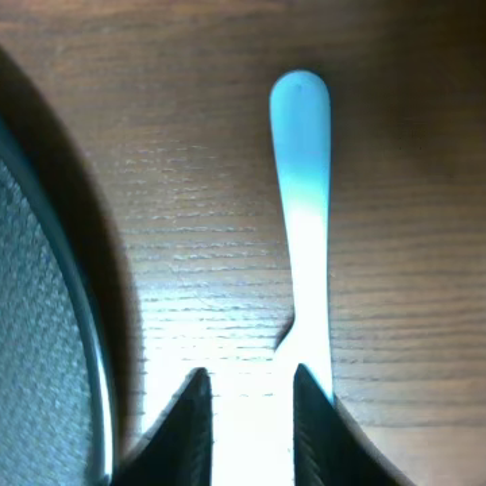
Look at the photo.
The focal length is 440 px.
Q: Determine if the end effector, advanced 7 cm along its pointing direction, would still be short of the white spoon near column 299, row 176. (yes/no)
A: yes
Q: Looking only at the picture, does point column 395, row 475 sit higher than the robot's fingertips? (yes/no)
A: no
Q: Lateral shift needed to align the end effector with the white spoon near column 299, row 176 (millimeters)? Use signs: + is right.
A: +18
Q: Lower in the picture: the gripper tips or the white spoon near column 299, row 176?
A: the gripper tips
